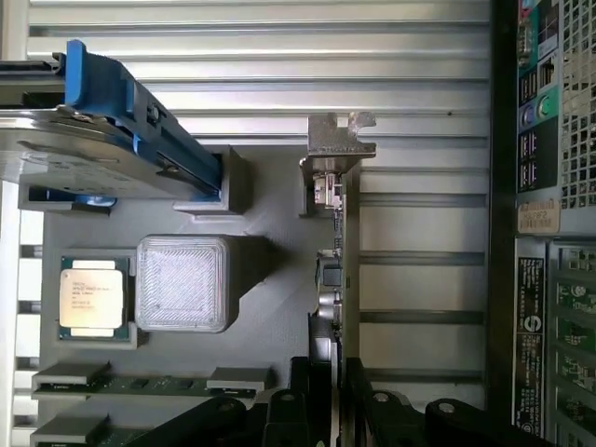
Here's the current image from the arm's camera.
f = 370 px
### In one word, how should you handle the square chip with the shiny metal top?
Gently

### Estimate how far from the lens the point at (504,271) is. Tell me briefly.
That's 0.221 m.

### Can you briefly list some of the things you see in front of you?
A processor, expansion card, gripper and fixture

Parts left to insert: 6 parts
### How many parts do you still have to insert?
I still have 6 parts left to insert.

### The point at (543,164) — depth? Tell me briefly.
I'd estimate 0.193 m.

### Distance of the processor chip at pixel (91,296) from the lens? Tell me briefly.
Roughly 0.224 m.

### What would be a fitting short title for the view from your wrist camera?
Computer parts in a workspace tray

